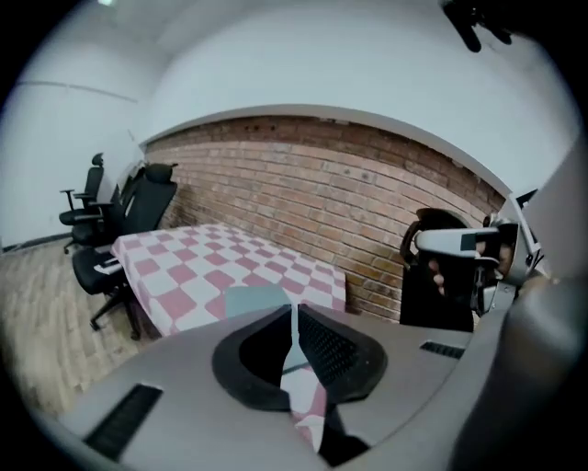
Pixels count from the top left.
Q1. Please report the distance between the lens and the point at (254, 209). (in millimeters) Just the number.
A1. 779

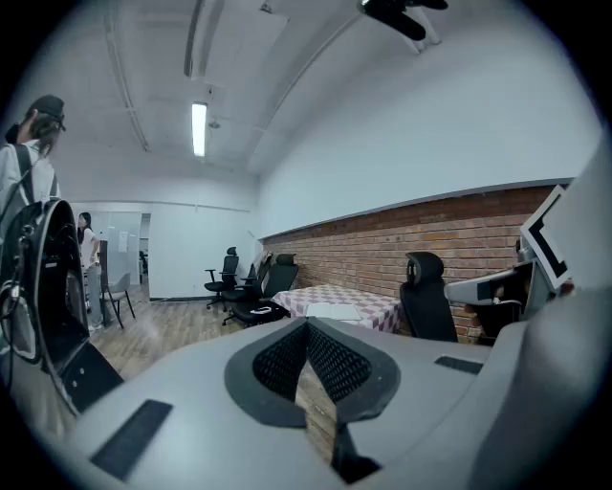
Q2. Please report the distance between the lens and the notebook near (331, 311). (in millimeters) Just the number.
A2. 790

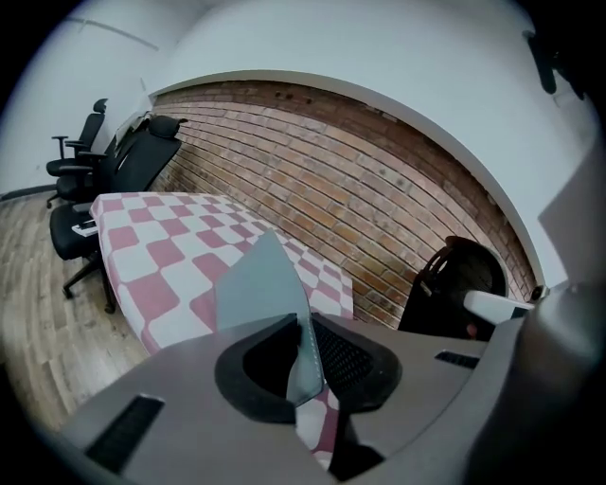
Q3. Please report the distance between the lens and the point at (336, 286). (in millimeters) Just the number.
A3. 475

